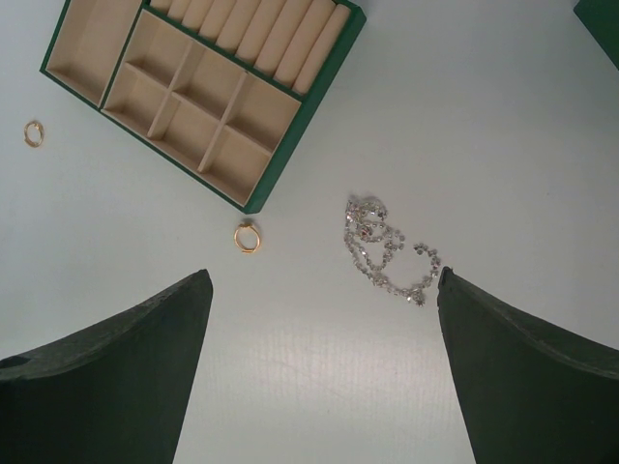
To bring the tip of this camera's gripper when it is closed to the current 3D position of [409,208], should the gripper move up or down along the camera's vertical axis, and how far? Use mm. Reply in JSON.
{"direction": "up", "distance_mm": 33}

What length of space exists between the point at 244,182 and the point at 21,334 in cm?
28.9

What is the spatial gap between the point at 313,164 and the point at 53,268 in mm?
269

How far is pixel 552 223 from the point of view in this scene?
0.26 m

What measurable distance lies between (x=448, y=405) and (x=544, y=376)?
0.24 metres

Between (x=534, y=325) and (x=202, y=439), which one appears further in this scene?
(x=202, y=439)

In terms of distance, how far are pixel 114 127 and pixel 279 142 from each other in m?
0.16

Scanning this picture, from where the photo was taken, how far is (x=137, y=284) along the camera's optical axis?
363 mm

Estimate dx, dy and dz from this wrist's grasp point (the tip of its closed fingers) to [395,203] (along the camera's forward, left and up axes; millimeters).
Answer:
(135, -54, 37)

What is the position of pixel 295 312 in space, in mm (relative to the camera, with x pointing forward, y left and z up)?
(318, 10, -61)

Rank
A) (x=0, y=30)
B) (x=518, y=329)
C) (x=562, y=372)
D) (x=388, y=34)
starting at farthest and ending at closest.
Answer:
(x=0, y=30) → (x=388, y=34) → (x=518, y=329) → (x=562, y=372)

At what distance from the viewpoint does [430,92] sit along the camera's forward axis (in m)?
0.27

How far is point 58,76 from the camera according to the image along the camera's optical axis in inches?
13.38

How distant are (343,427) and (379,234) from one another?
15.2 cm

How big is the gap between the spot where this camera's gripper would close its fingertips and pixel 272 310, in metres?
0.18

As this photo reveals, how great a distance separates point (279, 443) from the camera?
0.34 metres

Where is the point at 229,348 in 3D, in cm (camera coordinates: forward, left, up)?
(34.1, 6.4, -9.4)

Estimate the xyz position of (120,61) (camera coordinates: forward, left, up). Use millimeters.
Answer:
(317, 141, 128)

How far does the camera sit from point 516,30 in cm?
24.9

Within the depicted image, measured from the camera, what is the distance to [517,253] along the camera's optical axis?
10.36 inches

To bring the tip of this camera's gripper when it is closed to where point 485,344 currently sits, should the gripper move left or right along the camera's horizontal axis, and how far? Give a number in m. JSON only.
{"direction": "right", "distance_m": 0.039}

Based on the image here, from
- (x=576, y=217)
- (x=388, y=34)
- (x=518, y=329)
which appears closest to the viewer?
(x=518, y=329)

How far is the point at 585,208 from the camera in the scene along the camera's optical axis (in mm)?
248

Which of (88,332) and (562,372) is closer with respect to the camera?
(562,372)

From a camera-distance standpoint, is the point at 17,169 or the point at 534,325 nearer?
the point at 534,325

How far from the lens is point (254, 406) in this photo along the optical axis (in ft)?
1.11

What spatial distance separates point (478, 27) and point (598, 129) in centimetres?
9.6
